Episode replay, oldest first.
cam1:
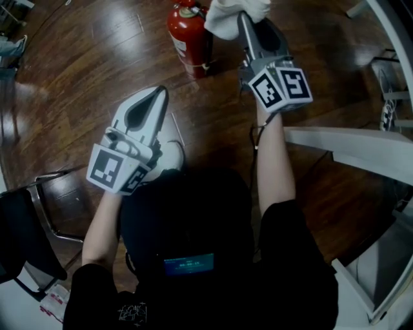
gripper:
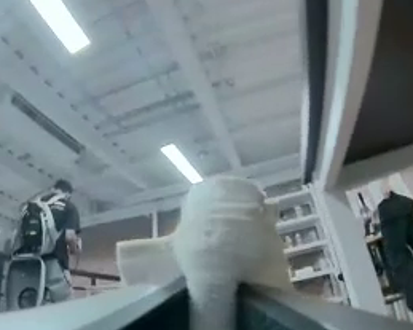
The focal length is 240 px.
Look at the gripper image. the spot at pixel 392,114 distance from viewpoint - 1 ft
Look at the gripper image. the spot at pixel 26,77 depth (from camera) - 8 ft
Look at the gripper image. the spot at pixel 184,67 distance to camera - 8 ft
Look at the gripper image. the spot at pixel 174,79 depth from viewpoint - 10 ft
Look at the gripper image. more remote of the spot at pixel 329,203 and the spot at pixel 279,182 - The spot at pixel 279,182
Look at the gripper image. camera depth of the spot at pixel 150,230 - 16 ft
